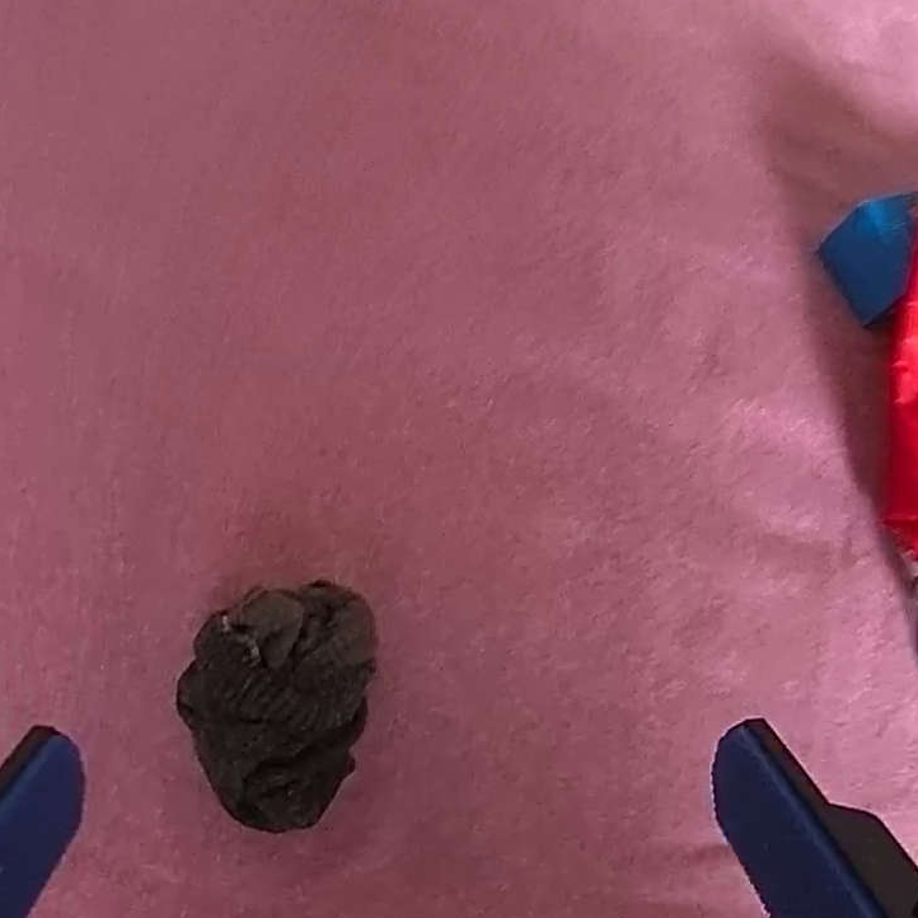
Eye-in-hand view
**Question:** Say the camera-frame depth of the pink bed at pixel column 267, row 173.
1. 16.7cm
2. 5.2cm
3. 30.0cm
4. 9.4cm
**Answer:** 3.

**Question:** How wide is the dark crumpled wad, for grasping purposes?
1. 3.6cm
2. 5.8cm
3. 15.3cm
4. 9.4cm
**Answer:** 2.

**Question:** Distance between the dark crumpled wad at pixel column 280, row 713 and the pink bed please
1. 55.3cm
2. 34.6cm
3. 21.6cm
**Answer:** 3.

